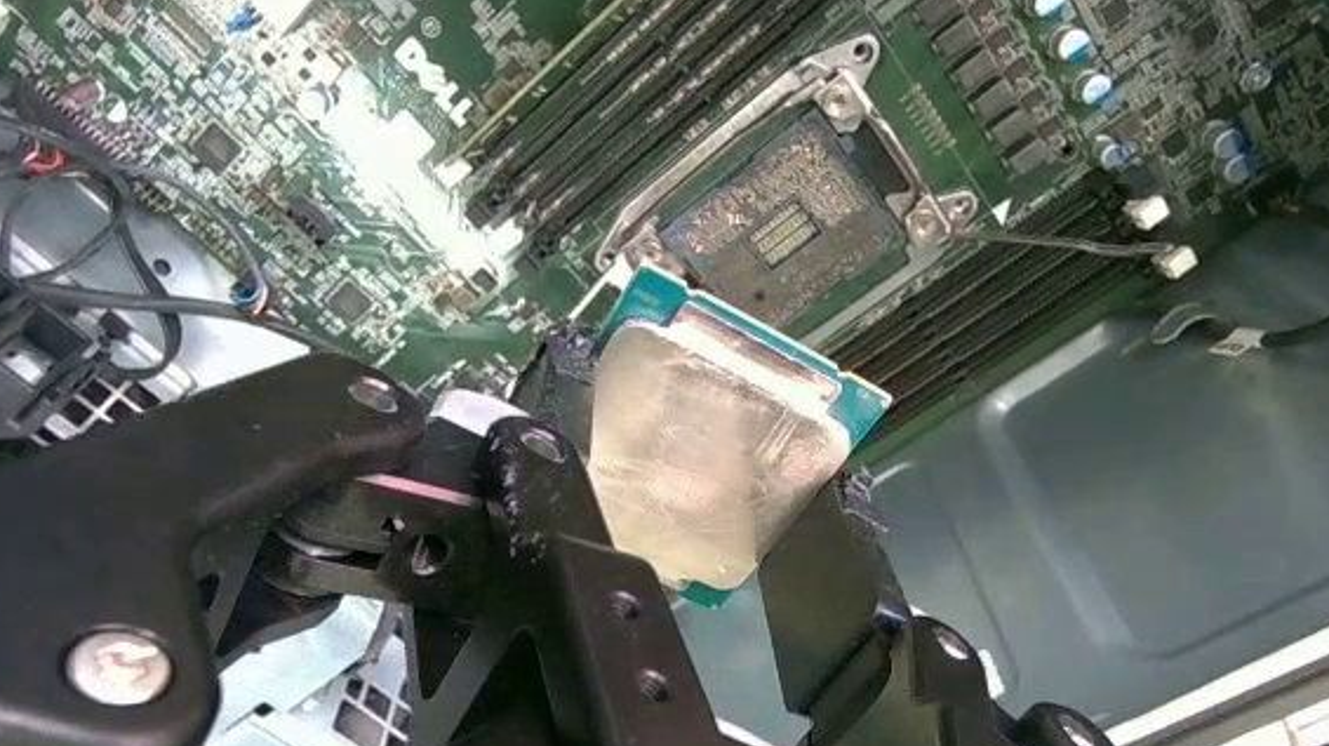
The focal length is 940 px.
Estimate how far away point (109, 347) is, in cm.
32.7
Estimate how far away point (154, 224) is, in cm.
30.2
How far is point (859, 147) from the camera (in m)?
0.271
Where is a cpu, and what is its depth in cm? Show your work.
Pixel: (716, 431)
Endpoints: (591, 382), (805, 505)
Apparent size = √((805 − 591)² + (505 − 382)²) = 247 px
Physical size ≈ 4.0 cm
Distance = focal length × physical size ÷ apparent size = 940 × 4.0 ÷ 247 = 15.2 cm
